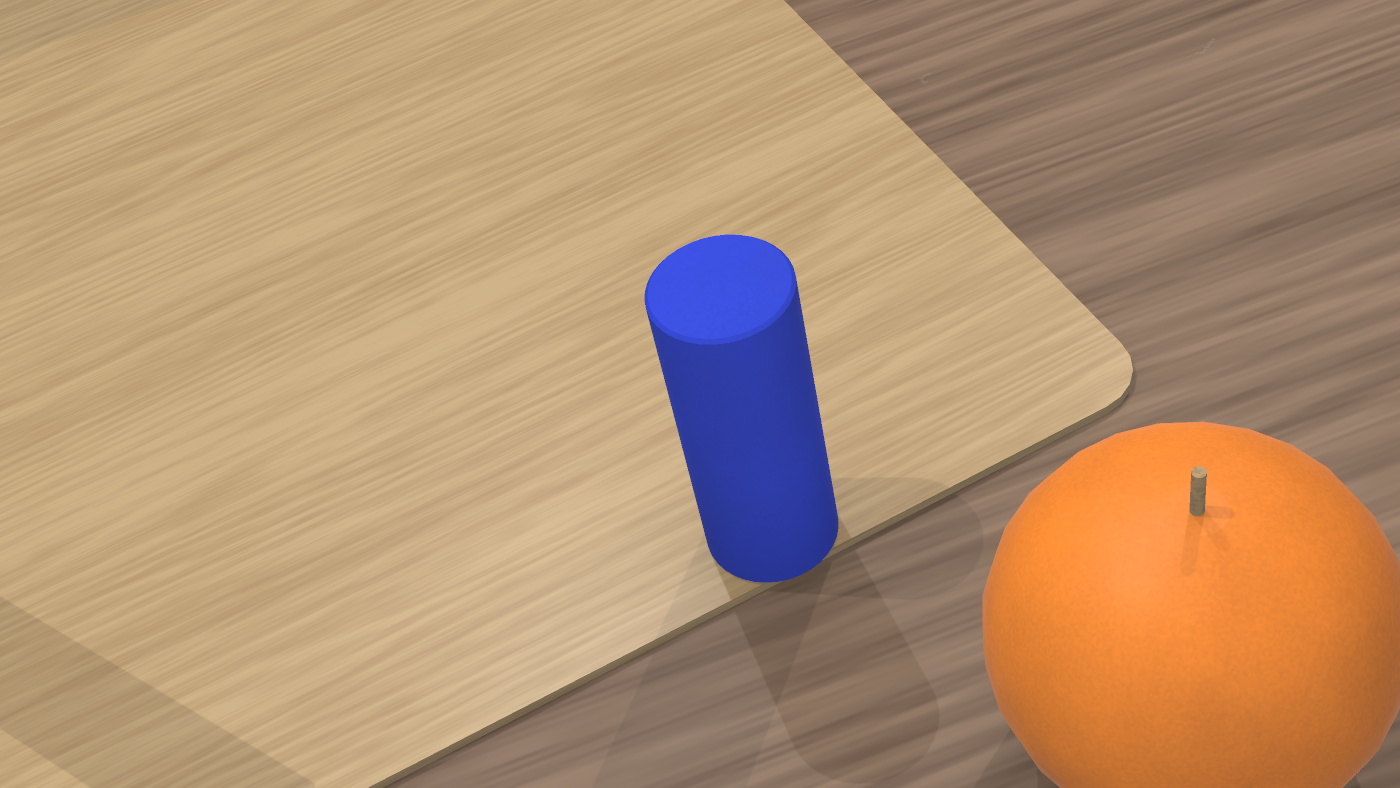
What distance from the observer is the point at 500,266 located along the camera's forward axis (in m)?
0.484

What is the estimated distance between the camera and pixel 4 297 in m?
0.508

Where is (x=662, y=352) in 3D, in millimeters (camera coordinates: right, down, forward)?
(-7, -8, 361)

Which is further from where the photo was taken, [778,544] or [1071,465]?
[778,544]

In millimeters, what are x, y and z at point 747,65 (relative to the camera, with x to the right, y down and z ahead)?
(13, -90, 522)

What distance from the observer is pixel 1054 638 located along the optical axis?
32.1 cm

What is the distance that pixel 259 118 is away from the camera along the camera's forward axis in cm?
54.2

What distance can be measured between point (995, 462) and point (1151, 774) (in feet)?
0.367

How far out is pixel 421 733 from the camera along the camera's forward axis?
0.394 metres

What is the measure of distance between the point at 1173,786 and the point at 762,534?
0.106 m

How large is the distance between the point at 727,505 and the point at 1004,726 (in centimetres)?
7.0

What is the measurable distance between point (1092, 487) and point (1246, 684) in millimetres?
43

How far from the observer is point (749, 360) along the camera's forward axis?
0.354 m

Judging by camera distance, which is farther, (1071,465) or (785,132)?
(785,132)

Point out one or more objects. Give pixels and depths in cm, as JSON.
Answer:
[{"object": "cylinder", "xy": [745, 404], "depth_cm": 36.2}]

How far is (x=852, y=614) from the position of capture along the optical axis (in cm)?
39.9

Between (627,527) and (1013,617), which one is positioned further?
(627,527)

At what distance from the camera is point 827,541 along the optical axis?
405 millimetres
